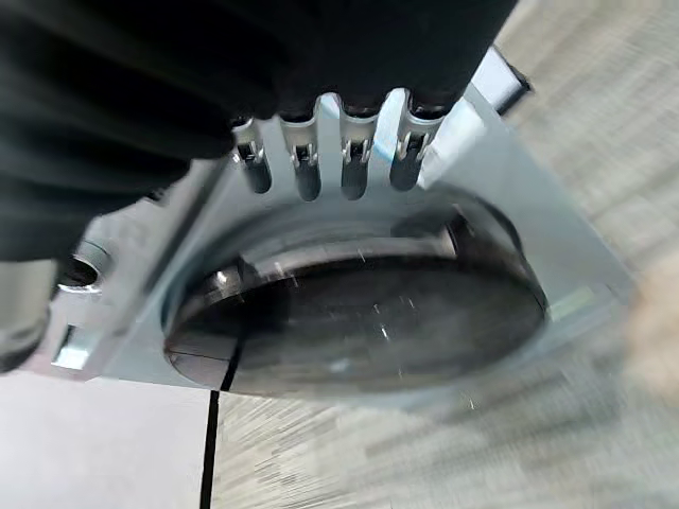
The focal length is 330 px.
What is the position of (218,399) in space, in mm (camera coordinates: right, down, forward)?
(-460, 572, 1481)

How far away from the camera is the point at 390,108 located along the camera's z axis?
23.6 centimetres

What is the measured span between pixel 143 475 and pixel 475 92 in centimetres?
147.4

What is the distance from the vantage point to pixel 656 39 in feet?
1.954

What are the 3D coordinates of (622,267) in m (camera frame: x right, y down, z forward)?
(0.373, -0.003, 0.414)

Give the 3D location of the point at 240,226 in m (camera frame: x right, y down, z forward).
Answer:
(-0.073, -0.039, 0.298)

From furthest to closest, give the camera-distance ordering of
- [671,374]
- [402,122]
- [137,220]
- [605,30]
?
1. [605,30]
2. [671,374]
3. [137,220]
4. [402,122]

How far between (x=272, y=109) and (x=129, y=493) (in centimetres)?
147.9

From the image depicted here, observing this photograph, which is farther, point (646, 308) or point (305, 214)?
point (646, 308)

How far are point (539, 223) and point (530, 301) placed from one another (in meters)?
0.084

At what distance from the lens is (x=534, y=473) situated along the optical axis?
1.850 feet

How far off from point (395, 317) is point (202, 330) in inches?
7.67

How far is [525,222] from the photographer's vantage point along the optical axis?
1.123ft

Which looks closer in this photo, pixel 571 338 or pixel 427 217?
pixel 427 217

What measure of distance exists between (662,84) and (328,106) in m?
0.716

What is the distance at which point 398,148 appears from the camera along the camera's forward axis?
0.131 metres

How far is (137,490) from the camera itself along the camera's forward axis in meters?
1.153

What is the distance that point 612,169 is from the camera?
1.982 ft

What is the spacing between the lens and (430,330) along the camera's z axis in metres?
0.369

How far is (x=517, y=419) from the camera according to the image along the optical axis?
23.96 inches

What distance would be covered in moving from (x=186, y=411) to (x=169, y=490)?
272 millimetres

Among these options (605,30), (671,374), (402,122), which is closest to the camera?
(402,122)

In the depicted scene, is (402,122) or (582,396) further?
(582,396)
